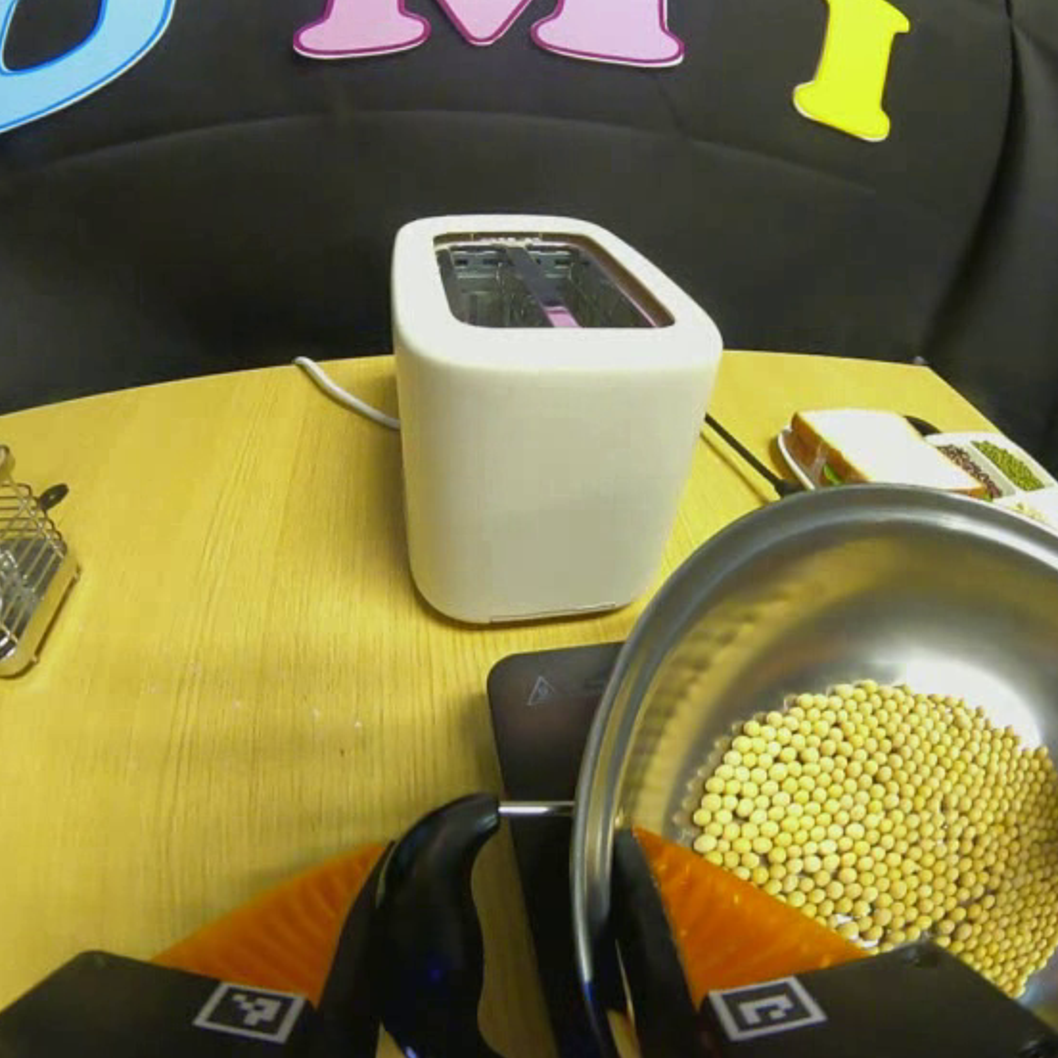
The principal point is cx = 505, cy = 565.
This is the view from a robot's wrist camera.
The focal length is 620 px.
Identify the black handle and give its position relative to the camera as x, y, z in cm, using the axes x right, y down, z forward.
(-1.8, 7.9, 10.1)
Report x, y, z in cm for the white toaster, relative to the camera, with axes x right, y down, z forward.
(1.1, -8.7, 19.2)
